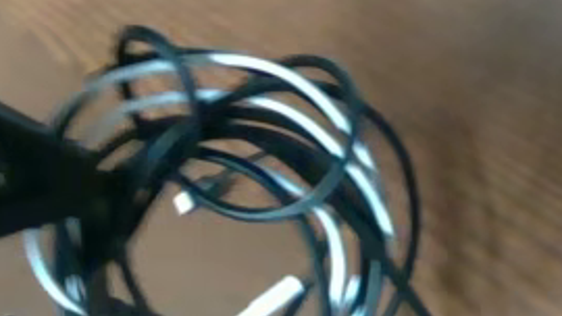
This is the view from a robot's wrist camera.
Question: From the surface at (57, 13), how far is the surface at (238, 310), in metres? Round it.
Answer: 0.33

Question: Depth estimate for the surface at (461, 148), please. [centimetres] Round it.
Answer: 37

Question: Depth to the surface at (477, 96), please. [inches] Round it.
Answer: 15

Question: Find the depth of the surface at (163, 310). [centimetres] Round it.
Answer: 41

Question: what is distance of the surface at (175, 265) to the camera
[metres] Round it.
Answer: 0.42

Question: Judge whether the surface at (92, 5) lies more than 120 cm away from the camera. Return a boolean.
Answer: false

